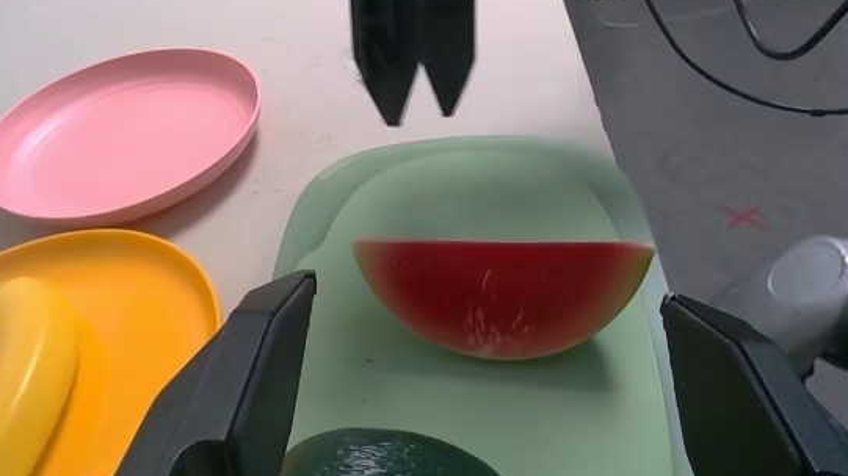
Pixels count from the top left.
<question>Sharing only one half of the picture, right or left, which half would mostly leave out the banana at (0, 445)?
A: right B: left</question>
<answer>A: right</answer>
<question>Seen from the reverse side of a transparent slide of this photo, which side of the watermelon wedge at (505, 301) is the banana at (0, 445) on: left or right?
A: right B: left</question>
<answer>A: right</answer>
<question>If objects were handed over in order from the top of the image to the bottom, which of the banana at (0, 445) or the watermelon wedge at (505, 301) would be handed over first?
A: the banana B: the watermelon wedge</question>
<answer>B: the watermelon wedge</answer>
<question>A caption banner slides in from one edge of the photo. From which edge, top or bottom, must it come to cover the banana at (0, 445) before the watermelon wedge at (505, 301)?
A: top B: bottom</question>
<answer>B: bottom</answer>
